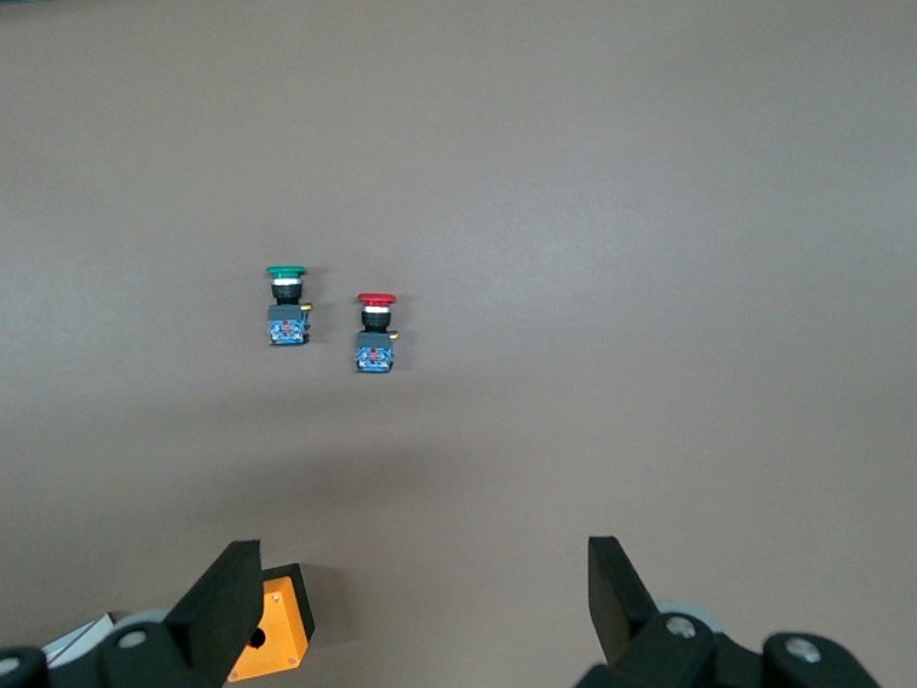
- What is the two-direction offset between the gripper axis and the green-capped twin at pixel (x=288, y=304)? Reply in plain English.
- The alignment correction needed for the green-capped twin at pixel (x=288, y=304) in gripper coordinates is 6.2 inches left and 2.2 inches up.
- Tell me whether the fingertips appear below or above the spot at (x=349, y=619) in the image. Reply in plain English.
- The fingertips appear above the spot at (x=349, y=619) in the image.
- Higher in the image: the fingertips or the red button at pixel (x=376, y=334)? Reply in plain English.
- In the image, the red button at pixel (x=376, y=334) appears higher than the fingertips.
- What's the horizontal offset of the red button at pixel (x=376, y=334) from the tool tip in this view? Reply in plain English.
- Measured sideways from the fingers, the position of the red button at pixel (x=376, y=334) is 2.8 inches left.
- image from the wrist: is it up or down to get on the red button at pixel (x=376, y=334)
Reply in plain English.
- To point straight at the red button at pixel (x=376, y=334), the robot's hand shifts in its camera picture up.
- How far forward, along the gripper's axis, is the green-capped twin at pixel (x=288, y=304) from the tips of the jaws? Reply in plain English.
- Measured along the approach axis, the fingertips are short of the green-capped twin at pixel (x=288, y=304) by 15.6 inches.
